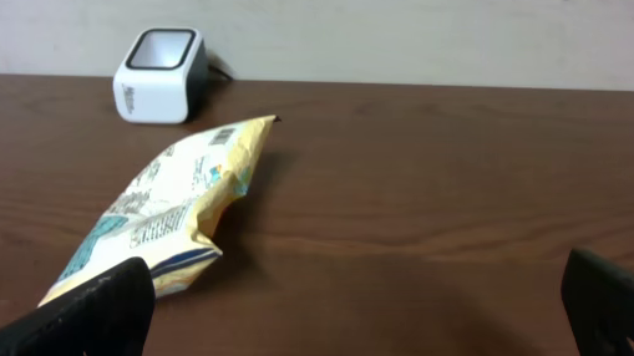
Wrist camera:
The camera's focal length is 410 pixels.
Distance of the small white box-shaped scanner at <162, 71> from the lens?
That's 0.471 m.
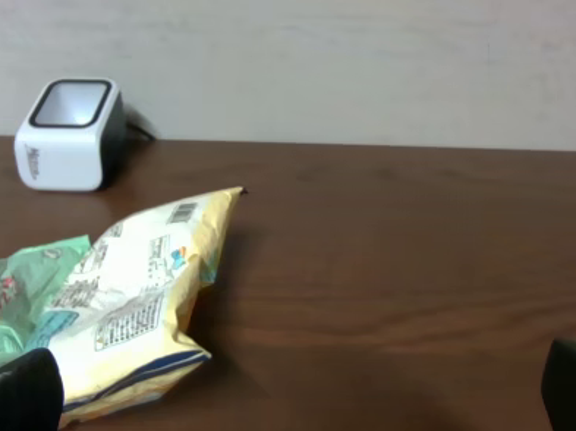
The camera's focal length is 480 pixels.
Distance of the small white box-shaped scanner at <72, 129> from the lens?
That's 0.472 m.
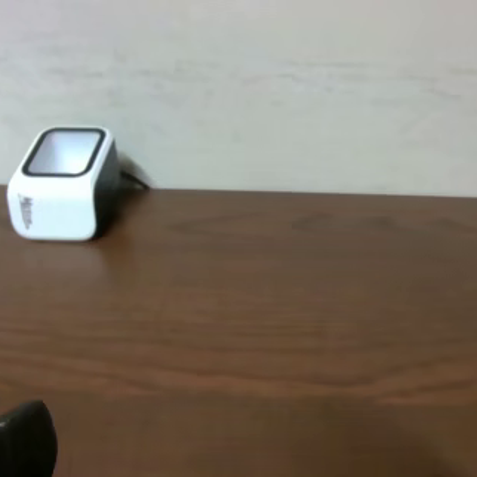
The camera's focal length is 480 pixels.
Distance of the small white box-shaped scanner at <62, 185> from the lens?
That's 0.465 m.
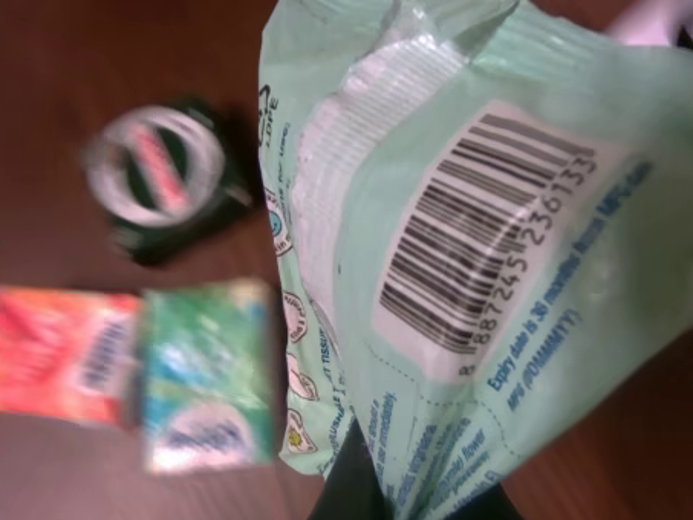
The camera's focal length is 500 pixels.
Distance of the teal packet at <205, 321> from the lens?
That's 0.202 m.
